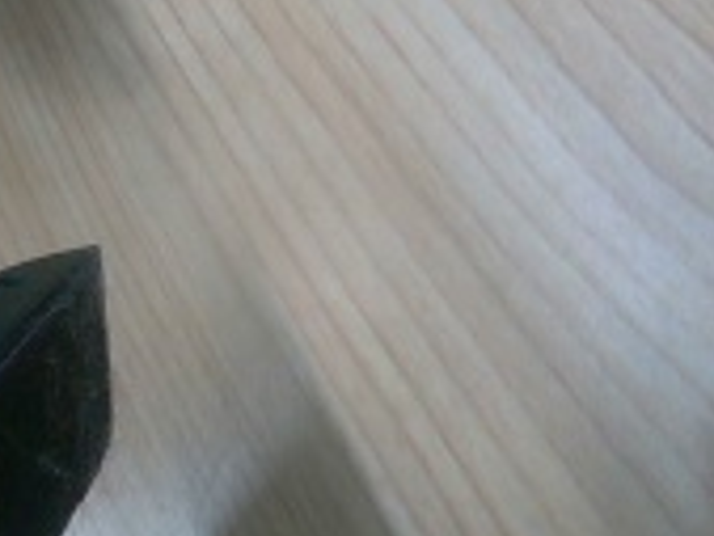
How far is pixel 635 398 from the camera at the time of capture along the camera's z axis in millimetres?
115

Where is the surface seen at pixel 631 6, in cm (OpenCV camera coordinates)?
(4.3, -4.1, 14.4)

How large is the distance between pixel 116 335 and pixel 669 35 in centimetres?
9.4

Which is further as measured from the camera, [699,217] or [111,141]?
[111,141]

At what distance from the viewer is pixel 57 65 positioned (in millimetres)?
159

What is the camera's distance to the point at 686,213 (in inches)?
4.96

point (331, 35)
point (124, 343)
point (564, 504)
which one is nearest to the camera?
point (564, 504)

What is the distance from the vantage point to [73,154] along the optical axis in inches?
5.86

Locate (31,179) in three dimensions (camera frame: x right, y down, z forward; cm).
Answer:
(-5.2, -1.4, 14.8)

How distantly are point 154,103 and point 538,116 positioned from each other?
0.06m

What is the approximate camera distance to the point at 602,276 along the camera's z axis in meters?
0.12

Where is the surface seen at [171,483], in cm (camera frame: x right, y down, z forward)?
(-2.4, 2.8, 12.0)

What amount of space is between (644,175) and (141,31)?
0.09 m

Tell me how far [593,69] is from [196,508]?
0.09m

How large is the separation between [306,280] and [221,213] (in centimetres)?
1.8

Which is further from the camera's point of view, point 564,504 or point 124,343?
point 124,343

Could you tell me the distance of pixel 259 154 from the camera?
143mm

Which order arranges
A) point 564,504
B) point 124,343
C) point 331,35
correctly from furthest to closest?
1. point 331,35
2. point 124,343
3. point 564,504

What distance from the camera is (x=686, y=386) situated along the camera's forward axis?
0.377 feet

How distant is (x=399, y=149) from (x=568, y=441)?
1.98 inches

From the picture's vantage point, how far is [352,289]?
12.9cm

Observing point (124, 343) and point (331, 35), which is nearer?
point (124, 343)

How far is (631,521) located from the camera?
0.356ft
